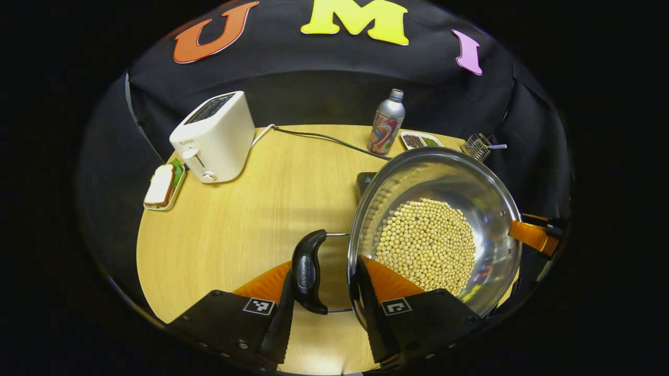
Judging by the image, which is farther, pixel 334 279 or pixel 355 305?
pixel 334 279

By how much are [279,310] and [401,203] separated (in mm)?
191

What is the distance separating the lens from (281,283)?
0.095m

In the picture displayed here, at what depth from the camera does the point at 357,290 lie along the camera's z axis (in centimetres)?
9.9

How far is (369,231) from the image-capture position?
165 mm

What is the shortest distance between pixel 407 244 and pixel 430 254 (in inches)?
1.43

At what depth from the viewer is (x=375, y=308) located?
0.064 m

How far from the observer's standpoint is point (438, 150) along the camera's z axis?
6.87 inches

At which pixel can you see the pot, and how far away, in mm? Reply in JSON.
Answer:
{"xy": [471, 188], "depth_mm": 190}

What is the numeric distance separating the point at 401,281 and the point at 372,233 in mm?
86

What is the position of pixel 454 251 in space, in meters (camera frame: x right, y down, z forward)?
(0.165, 0.096, 0.171)

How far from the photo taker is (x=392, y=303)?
0.061 metres

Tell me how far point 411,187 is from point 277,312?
0.207 meters

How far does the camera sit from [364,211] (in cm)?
13.4

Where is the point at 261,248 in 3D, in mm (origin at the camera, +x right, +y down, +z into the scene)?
(-107, 98, 216)

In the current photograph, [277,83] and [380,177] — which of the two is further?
[277,83]

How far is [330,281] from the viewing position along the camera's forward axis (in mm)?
194

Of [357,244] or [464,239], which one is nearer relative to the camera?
[357,244]
